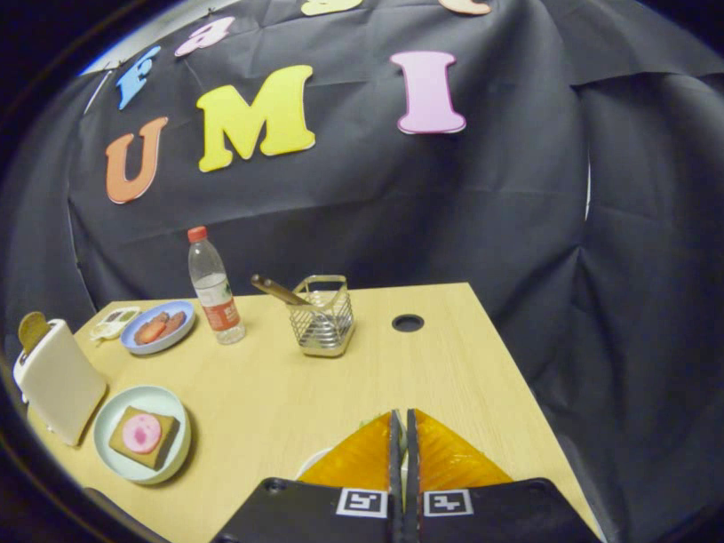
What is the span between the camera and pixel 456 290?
53.8 centimetres

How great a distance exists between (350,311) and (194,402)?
1.016 ft

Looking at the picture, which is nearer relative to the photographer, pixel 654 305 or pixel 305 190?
pixel 654 305

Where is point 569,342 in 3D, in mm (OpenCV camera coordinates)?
(620, 242, 671)

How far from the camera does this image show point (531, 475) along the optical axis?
0.518ft

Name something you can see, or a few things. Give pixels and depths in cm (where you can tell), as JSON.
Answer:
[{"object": "wooden-handled utensil", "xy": [276, 291], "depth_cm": 34.6}, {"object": "wire basket", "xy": [320, 319]}, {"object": "blue plate", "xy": [176, 335], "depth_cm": 48.0}, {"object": "small white packet", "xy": [115, 319]}, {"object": "pale wooden table", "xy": [402, 365], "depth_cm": 36.0}, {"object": "pale green plate", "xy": [115, 461]}]

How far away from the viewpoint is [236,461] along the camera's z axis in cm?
22.9

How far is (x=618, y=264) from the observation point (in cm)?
46.5

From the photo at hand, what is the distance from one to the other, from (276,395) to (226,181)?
25.55 inches

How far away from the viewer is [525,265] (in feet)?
2.25

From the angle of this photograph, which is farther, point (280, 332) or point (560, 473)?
point (280, 332)

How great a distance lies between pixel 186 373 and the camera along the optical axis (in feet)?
1.31

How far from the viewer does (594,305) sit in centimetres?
56.1

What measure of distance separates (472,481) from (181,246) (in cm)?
93.0

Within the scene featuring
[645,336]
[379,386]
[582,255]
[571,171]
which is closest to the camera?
[379,386]

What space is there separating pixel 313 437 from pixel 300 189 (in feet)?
2.05

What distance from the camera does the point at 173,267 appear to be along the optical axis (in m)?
0.78

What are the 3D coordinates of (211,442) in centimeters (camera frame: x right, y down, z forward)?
(-20.4, 23.5, 25.8)
